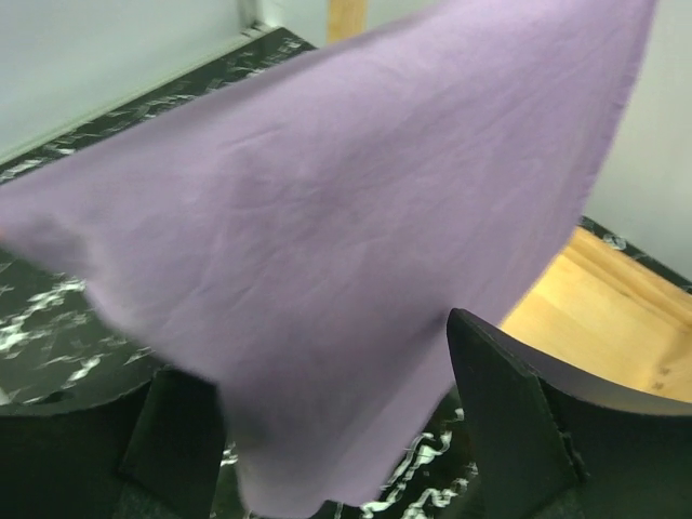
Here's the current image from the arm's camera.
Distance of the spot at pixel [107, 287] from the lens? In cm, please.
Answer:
The spot at pixel [107, 287] sits about 7.5cm away.
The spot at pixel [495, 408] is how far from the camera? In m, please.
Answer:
0.101m.
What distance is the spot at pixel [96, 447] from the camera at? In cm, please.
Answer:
Looks like 6.2cm.
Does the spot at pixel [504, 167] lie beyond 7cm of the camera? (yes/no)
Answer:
yes
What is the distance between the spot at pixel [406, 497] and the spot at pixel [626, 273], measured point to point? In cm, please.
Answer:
Close to 40.3cm.
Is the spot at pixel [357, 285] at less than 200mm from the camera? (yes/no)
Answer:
yes
